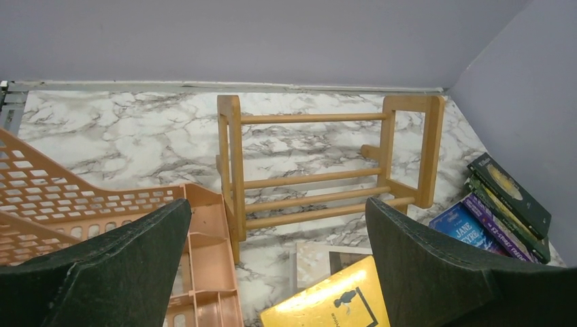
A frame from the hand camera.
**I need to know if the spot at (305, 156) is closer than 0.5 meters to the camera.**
No

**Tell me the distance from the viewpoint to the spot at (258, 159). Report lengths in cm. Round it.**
62 centimeters

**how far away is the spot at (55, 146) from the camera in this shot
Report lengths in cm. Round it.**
53 centimeters

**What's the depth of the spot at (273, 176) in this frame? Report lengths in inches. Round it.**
24 inches

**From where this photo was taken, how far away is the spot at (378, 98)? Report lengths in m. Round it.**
0.85 meters

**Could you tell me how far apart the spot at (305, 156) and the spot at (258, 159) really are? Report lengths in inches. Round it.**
4 inches

